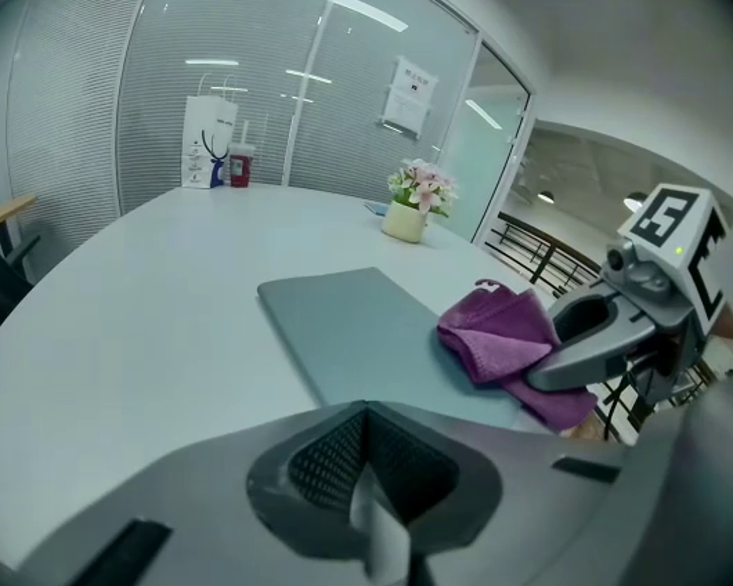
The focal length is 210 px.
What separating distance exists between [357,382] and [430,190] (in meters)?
0.417

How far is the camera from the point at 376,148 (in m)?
1.285

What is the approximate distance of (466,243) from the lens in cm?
71.7

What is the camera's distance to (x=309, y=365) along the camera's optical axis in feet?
0.426

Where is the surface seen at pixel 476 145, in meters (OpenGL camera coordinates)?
(1.008, 1.359, -1.564)

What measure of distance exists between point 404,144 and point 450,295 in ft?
4.977

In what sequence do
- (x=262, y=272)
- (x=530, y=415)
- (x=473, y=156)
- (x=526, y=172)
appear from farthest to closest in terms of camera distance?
(x=526, y=172) > (x=473, y=156) > (x=262, y=272) > (x=530, y=415)

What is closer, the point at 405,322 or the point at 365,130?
the point at 405,322

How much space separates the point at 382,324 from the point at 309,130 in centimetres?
140.4

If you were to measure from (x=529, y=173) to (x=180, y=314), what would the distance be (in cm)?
397.4

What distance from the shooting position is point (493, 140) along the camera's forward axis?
1.591 metres

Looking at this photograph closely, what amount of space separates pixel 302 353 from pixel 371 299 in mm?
98

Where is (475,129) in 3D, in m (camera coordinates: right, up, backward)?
(0.964, 1.463, -1.460)

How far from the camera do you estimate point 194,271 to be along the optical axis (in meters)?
0.186

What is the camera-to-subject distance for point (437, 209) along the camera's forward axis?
1.483 ft

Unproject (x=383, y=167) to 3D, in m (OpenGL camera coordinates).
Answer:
(0.126, 0.912, -1.387)

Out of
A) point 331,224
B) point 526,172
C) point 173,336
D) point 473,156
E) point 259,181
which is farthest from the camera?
point 526,172

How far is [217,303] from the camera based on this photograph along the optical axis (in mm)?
161

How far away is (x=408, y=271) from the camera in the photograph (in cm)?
33.0

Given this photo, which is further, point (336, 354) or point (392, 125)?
point (392, 125)

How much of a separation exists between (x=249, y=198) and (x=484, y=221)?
92.00 inches

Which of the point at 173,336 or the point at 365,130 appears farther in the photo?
the point at 365,130

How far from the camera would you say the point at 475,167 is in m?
1.699
